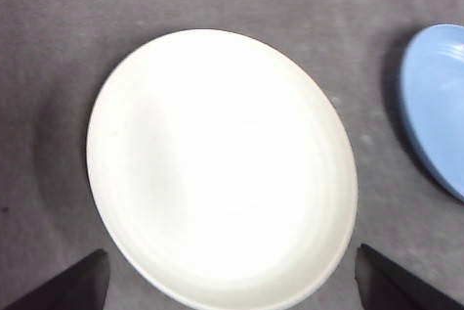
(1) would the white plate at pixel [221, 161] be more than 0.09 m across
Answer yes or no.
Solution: yes
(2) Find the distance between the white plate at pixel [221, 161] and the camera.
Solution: 33 cm
